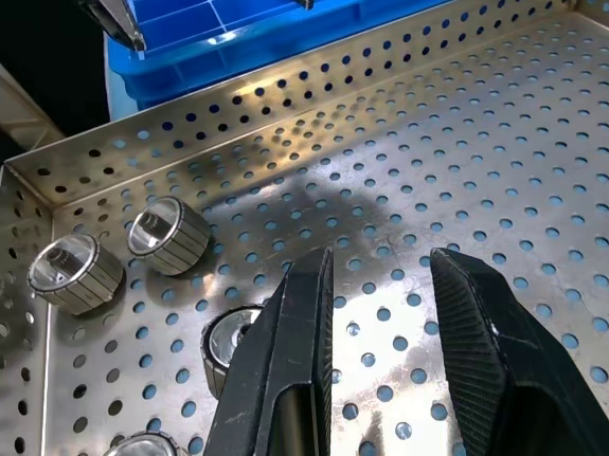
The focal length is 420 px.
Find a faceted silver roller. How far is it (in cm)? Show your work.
Pixel: (167, 236)
Edge pixels: (137, 215), (200, 256)
Size in pixels = √((200 − 137)² + (256 − 215)²) = 75 px
Actual size ≈ 3.5 cm
Depth = focal length × actual size / size in pixels = 420 × 3.5 / 75 = 19.6 cm
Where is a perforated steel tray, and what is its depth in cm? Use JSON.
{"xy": [495, 125], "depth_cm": 24.4}
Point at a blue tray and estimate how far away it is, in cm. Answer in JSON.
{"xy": [215, 23], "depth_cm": 33.2}
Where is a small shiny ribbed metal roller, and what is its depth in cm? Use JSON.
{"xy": [222, 335], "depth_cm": 15.3}
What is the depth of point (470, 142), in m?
0.238
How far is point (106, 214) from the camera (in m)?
0.242
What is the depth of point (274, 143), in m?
0.263
